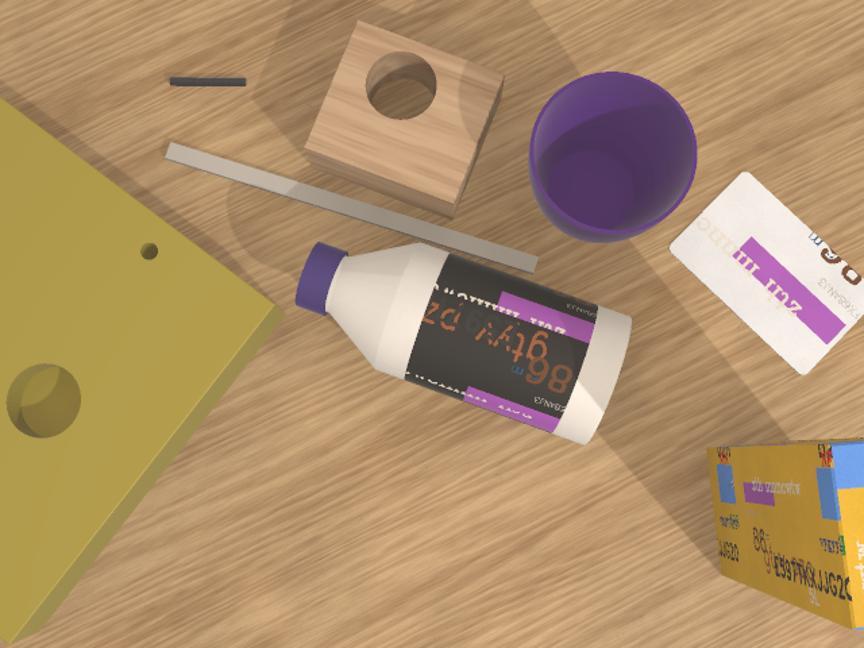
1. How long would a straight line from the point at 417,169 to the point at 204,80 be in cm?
12
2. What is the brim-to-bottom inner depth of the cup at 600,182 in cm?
6
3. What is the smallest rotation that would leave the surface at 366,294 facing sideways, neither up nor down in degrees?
58
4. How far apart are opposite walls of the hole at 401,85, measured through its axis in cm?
3
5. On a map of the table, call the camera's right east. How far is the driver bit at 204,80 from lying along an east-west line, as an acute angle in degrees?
1
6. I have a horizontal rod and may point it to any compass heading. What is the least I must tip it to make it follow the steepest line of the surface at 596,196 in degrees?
0
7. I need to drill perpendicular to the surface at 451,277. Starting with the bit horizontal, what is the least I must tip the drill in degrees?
58
